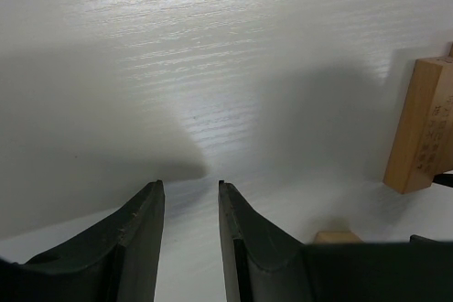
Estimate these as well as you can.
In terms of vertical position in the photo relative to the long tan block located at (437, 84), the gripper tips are further down.
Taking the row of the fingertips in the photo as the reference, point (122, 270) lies below it.
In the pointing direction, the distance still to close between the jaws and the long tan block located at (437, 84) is 5.2 cm.
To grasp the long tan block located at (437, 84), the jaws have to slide right.
